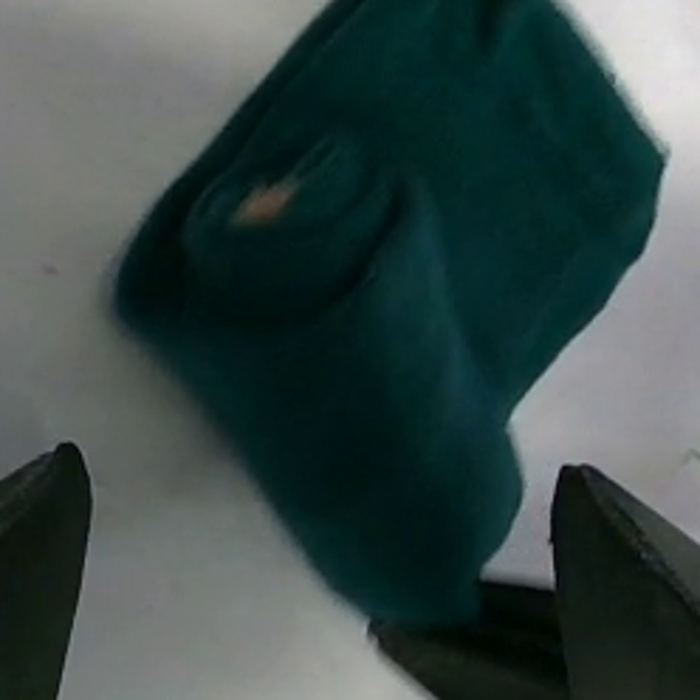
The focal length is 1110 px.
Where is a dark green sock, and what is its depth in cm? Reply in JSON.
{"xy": [419, 210], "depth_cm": 17.4}
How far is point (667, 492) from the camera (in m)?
0.270
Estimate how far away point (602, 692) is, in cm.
11.9
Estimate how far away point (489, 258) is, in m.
0.195
